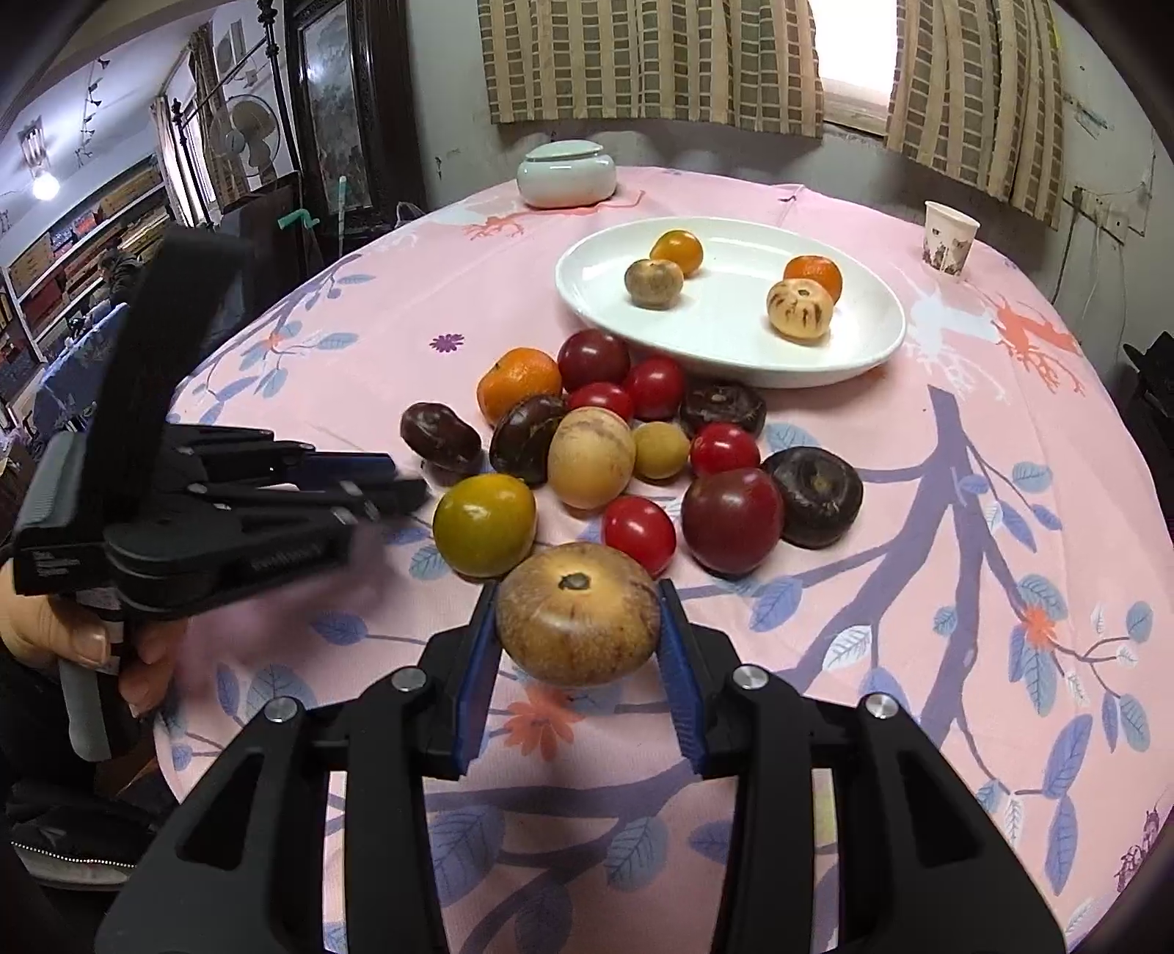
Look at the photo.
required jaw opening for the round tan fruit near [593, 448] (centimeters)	3.4
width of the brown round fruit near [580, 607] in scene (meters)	0.039
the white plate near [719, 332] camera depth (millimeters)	277
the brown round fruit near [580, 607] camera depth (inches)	3.9
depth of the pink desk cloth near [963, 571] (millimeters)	151
